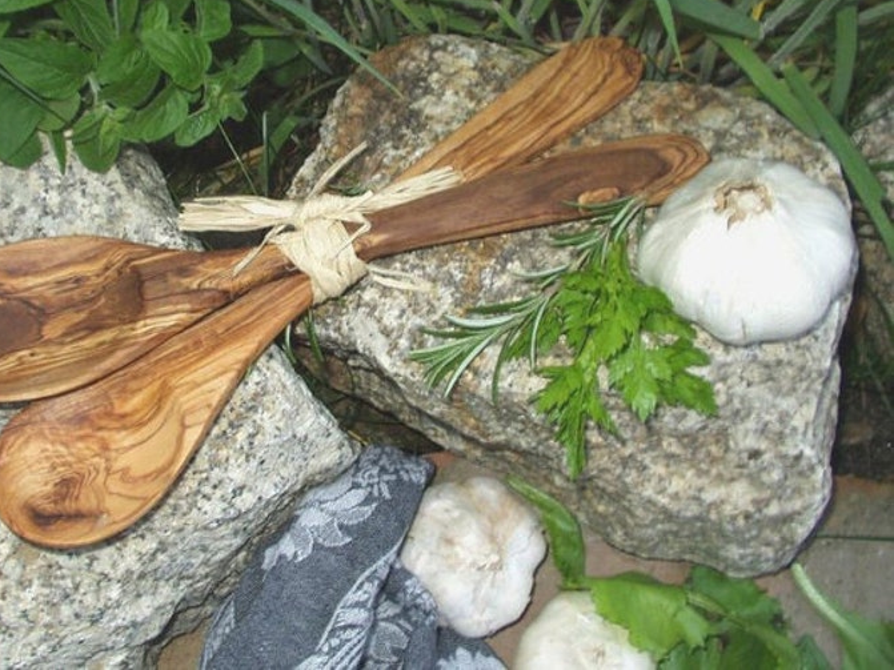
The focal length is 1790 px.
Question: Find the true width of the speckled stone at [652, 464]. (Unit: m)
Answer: Something like 0.155 meters.

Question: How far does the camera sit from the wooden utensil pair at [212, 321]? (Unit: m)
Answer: 0.588 meters.

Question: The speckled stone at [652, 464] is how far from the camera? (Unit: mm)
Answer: Approximately 596 millimeters.

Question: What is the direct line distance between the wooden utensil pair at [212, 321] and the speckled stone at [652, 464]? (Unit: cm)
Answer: About 15.3 centimeters, straight-line.

